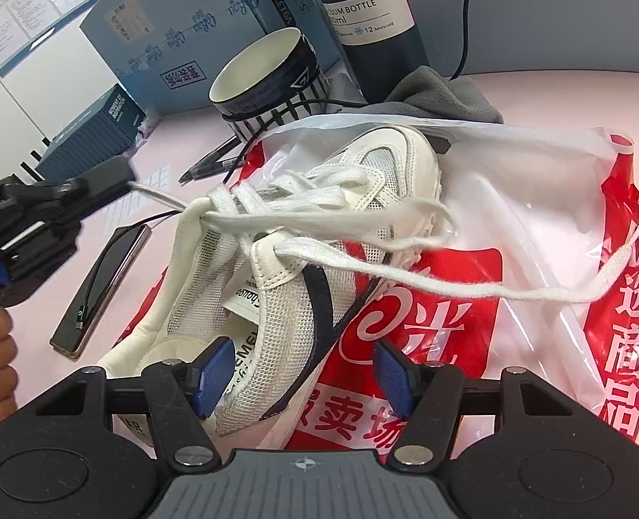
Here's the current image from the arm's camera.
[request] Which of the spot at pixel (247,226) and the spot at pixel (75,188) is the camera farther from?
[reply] That's the spot at pixel (75,188).
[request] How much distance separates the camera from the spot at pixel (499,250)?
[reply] 7.2 inches or so.
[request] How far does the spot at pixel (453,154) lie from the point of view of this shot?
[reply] It's roughly 9.1 inches from the lens.
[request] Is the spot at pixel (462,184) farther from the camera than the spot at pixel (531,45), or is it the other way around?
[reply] It's the spot at pixel (531,45).
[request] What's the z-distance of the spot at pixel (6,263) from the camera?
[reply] I'd say 7.0 inches.
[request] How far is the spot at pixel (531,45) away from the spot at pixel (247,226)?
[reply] It comes to 12.4 inches.
